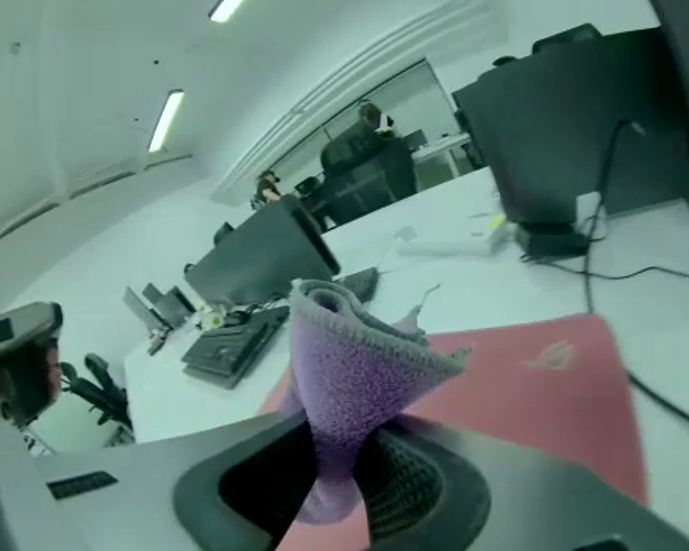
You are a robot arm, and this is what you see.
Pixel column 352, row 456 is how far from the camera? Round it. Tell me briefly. It's roughly 8 cm from the lens.
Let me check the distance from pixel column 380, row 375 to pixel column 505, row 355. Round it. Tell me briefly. About 20 cm, straight-line.
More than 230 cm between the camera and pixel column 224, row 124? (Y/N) Y
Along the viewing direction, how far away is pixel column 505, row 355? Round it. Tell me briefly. Pixel column 505, row 355 sits about 20 cm away.
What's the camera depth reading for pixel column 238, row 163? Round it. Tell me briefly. Depth: 354 cm.
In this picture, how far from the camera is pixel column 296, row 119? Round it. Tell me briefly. 300 cm.
